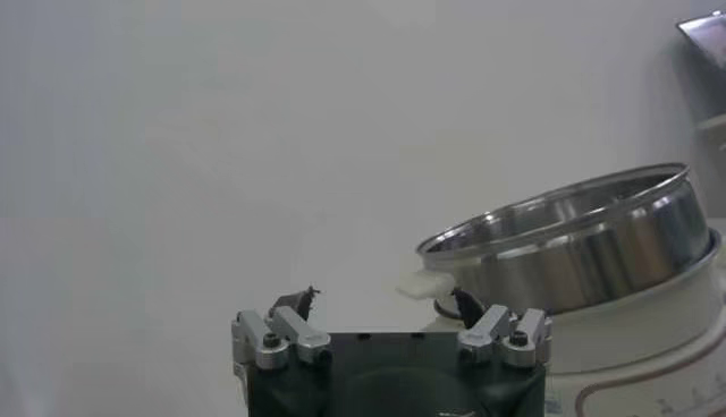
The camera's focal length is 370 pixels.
### Of the spot at pixel [605, 99] and the steamer at [589, 261], which one is farther from the camera?
The spot at pixel [605, 99]

### Looking at this photo, what's the depth of the spot at pixel [473, 235] (cm)?
Roughly 53.3 centimeters

### What's the straight distance from the spot at pixel [495, 185] over to the steamer at [589, 261] (cm)?
Roughly 54.7 centimeters

### Kindly provide the distance between the spot at pixel [205, 340] and the spot at pixel [545, 231]. (Unit: cm)
Roughly 63.0 centimeters

